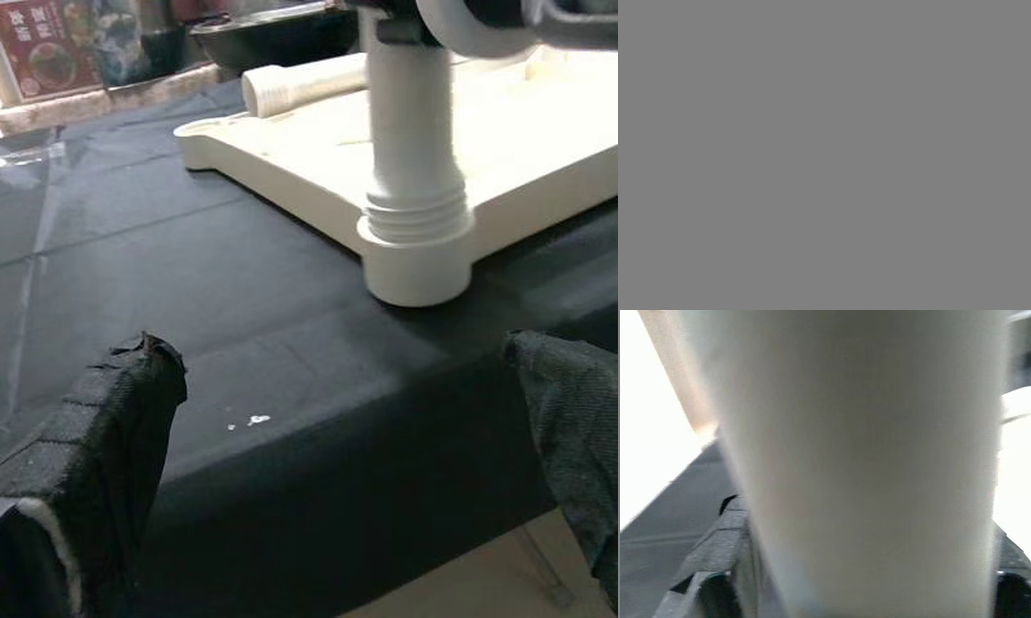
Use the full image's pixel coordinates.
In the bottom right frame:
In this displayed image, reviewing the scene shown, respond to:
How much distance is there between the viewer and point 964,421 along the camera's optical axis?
0.142ft

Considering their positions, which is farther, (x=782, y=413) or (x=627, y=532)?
(x=627, y=532)

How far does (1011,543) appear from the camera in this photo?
69 millimetres

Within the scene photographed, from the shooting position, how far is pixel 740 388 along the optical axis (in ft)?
0.14

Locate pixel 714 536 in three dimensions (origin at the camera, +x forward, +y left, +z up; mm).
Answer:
(70, 27, -18)

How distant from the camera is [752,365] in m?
0.04

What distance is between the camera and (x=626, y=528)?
41.0 centimetres

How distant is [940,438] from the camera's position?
0.04m

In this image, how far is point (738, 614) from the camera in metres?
0.07

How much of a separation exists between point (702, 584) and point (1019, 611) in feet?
0.22

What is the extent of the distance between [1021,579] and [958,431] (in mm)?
41

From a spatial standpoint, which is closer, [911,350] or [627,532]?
[911,350]

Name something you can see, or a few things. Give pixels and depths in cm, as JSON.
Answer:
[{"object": "leg", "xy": [868, 454], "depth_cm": 4.4}]

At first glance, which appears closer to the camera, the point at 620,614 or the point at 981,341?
the point at 981,341

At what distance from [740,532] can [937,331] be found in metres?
0.06

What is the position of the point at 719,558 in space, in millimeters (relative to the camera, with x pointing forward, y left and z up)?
(64, 24, -21)

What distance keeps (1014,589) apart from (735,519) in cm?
6.6

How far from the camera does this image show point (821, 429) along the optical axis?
0.140 feet
